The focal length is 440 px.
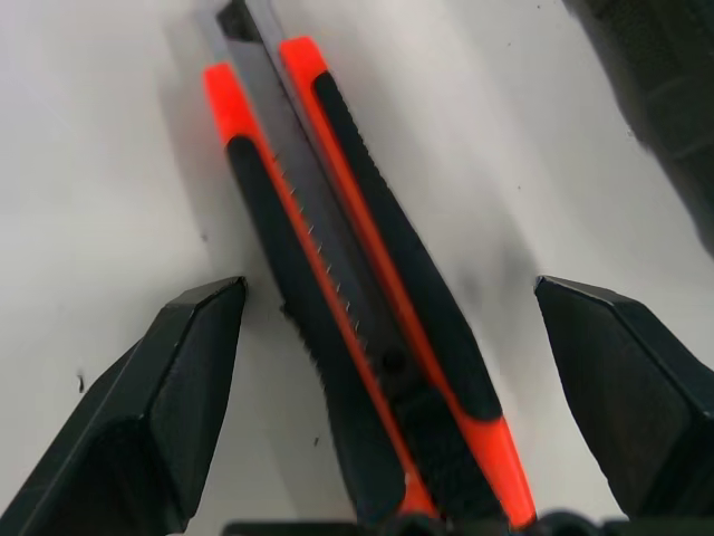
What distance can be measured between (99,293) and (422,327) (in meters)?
0.068

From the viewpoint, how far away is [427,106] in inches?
4.50

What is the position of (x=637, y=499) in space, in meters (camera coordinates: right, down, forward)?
(0.043, 0.036, 0.067)

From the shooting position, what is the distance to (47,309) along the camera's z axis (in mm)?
90

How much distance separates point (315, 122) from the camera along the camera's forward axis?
9.8 cm

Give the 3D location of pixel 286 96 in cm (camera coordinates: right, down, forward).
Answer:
(-1.6, -3.9, 10.0)

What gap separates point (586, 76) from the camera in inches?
4.85

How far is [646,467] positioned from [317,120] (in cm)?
8.8

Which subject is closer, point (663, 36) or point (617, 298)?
point (617, 298)

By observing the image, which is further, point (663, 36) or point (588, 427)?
point (663, 36)

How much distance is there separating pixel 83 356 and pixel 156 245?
27mm

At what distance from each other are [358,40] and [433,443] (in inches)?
3.87

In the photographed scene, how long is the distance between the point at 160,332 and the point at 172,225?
0.036 m

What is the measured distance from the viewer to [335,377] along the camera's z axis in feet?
0.289

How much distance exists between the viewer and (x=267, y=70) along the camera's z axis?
100 millimetres

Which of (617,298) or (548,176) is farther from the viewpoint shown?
(548,176)

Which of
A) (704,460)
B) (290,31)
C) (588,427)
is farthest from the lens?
(290,31)

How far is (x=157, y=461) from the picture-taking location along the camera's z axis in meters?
0.061

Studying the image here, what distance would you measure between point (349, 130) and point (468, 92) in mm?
40

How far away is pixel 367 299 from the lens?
0.093 metres

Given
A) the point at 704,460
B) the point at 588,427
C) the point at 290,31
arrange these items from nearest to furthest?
the point at 704,460 → the point at 588,427 → the point at 290,31

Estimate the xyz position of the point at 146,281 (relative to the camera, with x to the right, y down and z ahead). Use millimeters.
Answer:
(-46, 3, 95)

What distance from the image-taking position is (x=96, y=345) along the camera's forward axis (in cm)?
9.0
